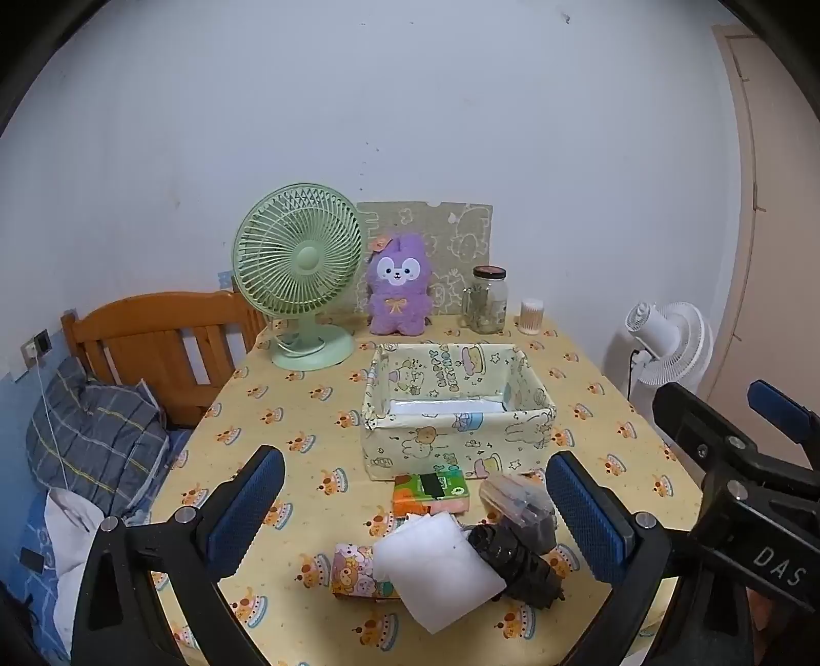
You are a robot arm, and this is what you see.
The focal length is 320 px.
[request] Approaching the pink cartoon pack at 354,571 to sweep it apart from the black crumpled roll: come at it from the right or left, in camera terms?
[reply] right
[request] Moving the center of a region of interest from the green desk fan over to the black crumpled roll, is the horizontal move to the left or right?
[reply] right
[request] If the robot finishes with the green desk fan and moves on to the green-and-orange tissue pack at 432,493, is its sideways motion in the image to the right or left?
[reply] right
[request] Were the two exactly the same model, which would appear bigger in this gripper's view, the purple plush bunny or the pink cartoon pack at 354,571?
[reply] the pink cartoon pack
